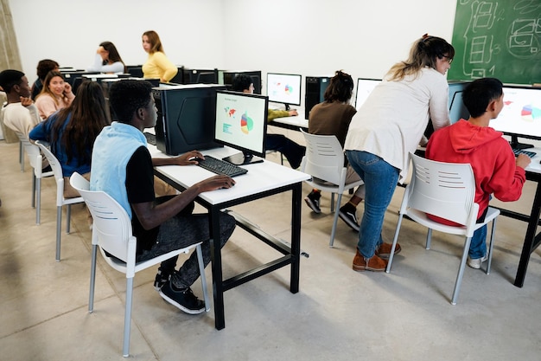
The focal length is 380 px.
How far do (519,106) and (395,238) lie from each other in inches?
47.6

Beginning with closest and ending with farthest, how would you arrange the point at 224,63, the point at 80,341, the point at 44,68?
1. the point at 80,341
2. the point at 44,68
3. the point at 224,63

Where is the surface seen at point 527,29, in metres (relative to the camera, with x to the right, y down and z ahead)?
(2.59, -1.52, 3.80)

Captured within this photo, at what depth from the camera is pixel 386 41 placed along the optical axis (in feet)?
16.7

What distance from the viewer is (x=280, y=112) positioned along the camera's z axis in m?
3.91

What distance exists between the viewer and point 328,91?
8.86 ft

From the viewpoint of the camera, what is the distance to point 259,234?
7.29ft

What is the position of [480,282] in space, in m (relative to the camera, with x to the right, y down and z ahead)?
(1.19, 0.58, 2.15)

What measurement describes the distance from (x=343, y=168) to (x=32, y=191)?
2.82 meters

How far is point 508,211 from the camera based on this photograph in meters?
2.37

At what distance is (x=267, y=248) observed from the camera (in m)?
2.56

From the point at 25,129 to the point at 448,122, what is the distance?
317cm

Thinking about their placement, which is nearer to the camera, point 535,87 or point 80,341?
point 80,341

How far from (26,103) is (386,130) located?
3.01 meters

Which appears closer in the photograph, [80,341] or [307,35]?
[80,341]

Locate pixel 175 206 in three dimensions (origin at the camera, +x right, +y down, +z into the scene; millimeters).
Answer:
(-393, 108, 1564)

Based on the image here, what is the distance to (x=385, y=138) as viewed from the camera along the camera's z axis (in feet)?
6.57

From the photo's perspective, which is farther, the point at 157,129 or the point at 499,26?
the point at 499,26

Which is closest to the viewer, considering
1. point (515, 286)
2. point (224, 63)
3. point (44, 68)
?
point (515, 286)

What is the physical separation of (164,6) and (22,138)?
511cm

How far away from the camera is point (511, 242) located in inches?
102

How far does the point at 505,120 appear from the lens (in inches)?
97.4

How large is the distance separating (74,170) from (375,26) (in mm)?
4336
